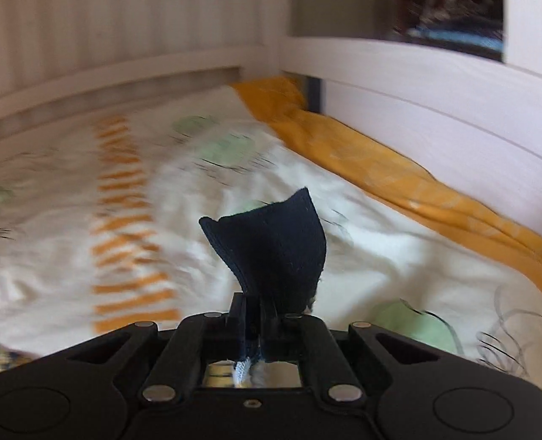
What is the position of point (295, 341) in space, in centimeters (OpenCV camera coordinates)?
(0.8, 3.7, 9.2)

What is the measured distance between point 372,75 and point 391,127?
11.6cm

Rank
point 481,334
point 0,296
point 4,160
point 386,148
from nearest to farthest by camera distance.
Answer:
point 481,334 < point 0,296 < point 386,148 < point 4,160

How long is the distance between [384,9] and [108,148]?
122.4 centimetres

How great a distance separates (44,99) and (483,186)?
1.13m

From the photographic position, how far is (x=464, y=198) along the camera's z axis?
0.40 metres

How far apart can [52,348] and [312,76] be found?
0.82 m

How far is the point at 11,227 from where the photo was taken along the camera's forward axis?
0.46 m

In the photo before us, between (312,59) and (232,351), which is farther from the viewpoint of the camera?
(312,59)

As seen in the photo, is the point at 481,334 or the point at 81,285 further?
the point at 81,285

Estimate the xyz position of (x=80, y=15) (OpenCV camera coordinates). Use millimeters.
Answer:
(-577, -644, 689)

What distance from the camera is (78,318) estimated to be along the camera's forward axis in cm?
29.4

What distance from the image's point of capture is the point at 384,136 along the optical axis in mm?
605

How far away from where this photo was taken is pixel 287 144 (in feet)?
2.13

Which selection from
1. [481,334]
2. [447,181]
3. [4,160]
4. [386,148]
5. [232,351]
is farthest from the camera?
[4,160]

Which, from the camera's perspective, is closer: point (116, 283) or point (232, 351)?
point (232, 351)

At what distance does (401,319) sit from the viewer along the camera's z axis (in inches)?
10.00

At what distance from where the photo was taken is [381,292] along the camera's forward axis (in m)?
0.29

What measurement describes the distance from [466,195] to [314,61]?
518mm

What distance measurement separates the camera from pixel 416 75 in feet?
1.56

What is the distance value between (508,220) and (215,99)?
0.76 metres

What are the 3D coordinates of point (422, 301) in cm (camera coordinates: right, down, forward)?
(13.8, 7.3, 25.7)

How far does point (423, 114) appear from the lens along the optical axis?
0.49m
